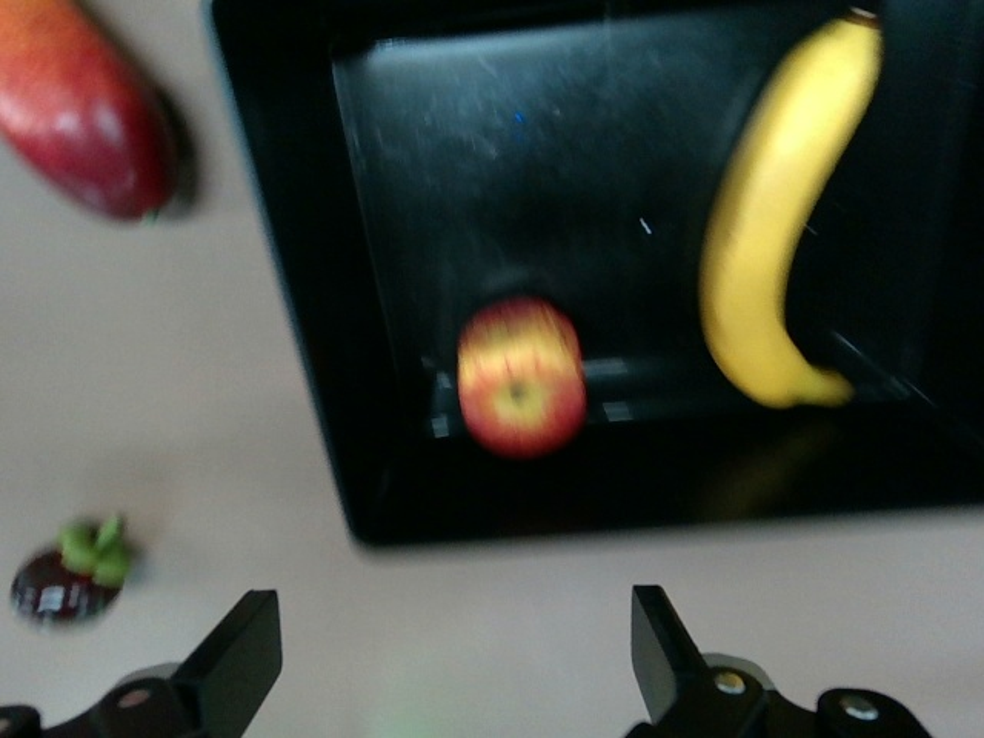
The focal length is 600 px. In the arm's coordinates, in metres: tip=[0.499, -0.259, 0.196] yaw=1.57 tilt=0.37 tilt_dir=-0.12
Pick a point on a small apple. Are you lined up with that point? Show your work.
Small apple: at (521, 380)
Going straight down, the gripper lands at: (486, 380)
Gap right in the image ≈ 0.017 m
Gap up in the image ≈ 0.001 m
Image right, in the arm's axes = (cos(yaw), sin(yaw)) = (cos(1.57), sin(1.57)) = (0.001, 1.000)
Image up, in the arm's axes = (-sin(yaw), cos(yaw)) = (-1.000, 0.001)
Move = gap right × image right + gap up × image up = 0.017 × (0.001, 1.000) + 0.001 × (-1.000, 0.001) = (-0.001, 0.017) m
Goal = tip + move = (0.499, -0.259) + (-0.001, 0.017) = (0.498, -0.242) m
Length of the move = √((-0.001)² + 0.017²) = 0.017 m
Lined up (within 0.02 m)? 0.017 < 0.02, so yes
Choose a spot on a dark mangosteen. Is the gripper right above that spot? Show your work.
Dark mangosteen: at (71, 572)
Going straight down, the gripper lands at: (486, 380)
Gap right in the image ≈ -0.274 m
Gap up in the image ≈ -0.147 m
Image right, in the arm's axes = (cos(yaw), sin(yaw)) = (cos(1.57), sin(1.57)) = (0.001, 1.000)
Image up, in the arm's axes = (-sin(yaw), cos(yaw)) = (-1.000, 0.001)
Move = gap right × image right + gap up × image up = -0.274 × (0.001, 1.000) + (-0.147) × (-1.000, 0.001) = (0.147, -0.274) m
Goal = tip + move = (0.499, -0.259) + (0.147, -0.274) = (0.646, -0.533) m
Length of the move = √(0.147² + (-0.274)²) = 0.311 m
Lined up (within 0.02 m)? 0.311 ≥ 0.02, so no
